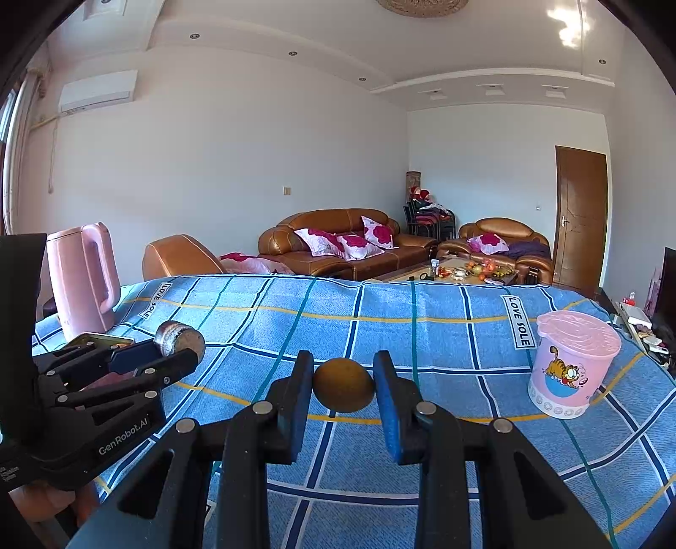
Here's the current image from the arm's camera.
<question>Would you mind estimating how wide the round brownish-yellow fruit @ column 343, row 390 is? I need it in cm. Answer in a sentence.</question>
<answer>The physical width of the round brownish-yellow fruit @ column 343, row 390 comes out to 2.6 cm.</answer>
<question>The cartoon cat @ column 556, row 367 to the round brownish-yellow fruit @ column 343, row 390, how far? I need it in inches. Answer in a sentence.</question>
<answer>The actual distance between the cartoon cat @ column 556, row 367 and the round brownish-yellow fruit @ column 343, row 390 is close to 8.1 in.</answer>
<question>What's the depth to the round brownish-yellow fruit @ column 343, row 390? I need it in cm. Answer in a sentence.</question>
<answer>In camera coordinates, the round brownish-yellow fruit @ column 343, row 390 has a depth of 10.8 cm.</answer>
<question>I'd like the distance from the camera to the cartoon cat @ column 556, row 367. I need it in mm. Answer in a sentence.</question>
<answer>Looking through the camera, the cartoon cat @ column 556, row 367 is about 167 mm away.</answer>
